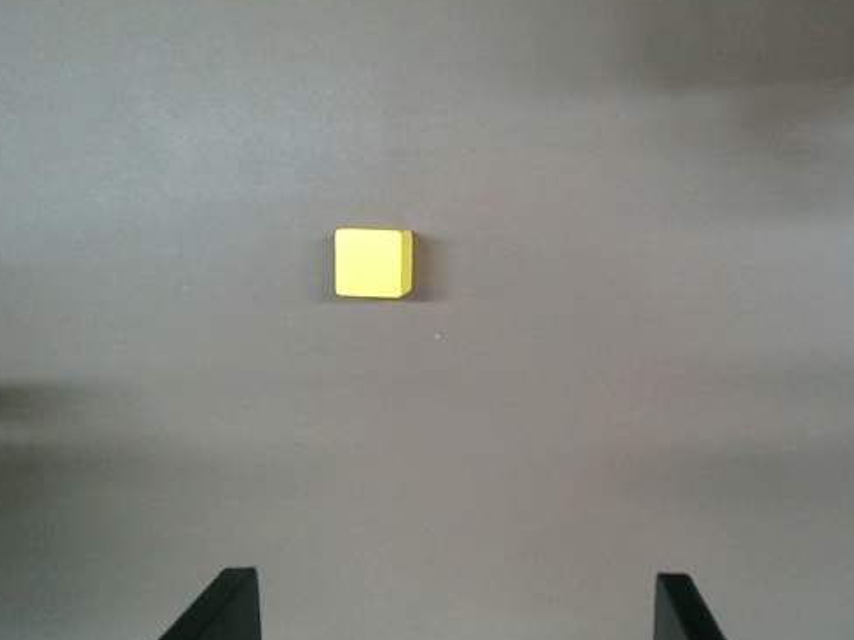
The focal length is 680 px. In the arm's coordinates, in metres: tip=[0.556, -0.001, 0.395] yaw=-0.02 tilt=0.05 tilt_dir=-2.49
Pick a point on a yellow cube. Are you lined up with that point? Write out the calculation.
Yellow cube: pixel (373, 258)
Where the gripper would land: (510, 345)
Gap right in the picture ≈ -0.097 m
Gap up in the picture ≈ 0.073 m
Picture right, in the arm's axes = (cos(yaw), sin(yaw)) = (cos(-0.02), sin(-0.02)) = (1.000, -0.020)
Picture up, in the arm's axes = (-sin(yaw), cos(yaw)) = (0.020, 1.000)
Move = gap right × picture right + gap up × picture up = -0.097 × (1.000, -0.020) + 0.073 × (0.020, 1.000) = (-0.096, 0.075) m
Target = tip + move = (0.556, -0.001) + (-0.096, 0.075) = (0.460, 0.074) m
Distance to move = √((-0.096)² + 0.075²) = 0.122 m
Lined up (within 0.02 m)? 0.122 ≥ 0.02, so no
